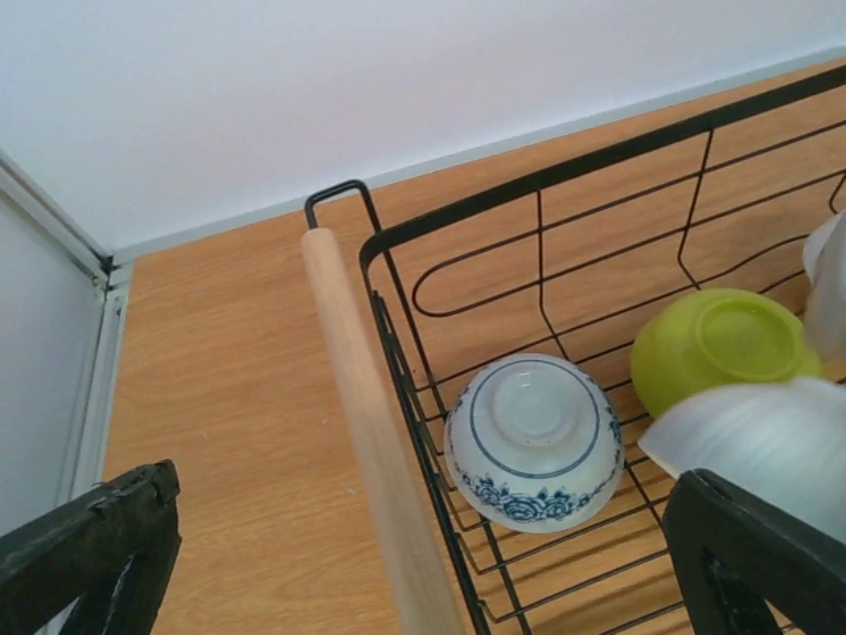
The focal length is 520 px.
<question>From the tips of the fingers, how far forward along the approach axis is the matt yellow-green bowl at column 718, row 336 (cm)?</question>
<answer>20.8</answer>
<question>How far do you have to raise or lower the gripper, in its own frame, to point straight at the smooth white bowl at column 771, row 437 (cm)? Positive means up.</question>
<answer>-5.0</answer>
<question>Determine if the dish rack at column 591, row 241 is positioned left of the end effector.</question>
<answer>no</answer>
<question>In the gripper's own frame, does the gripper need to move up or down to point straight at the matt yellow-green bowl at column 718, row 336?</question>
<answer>down</answer>
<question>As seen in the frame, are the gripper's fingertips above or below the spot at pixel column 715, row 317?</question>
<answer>below</answer>
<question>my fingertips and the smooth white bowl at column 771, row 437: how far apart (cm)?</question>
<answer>15.7</answer>
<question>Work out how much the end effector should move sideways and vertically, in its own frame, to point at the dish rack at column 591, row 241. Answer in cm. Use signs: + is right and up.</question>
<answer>14.8, -7.1</answer>
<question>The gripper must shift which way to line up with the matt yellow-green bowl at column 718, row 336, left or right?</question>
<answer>right</answer>
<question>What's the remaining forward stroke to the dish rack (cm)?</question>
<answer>37.5</answer>
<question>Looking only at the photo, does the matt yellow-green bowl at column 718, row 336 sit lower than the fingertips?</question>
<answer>no</answer>
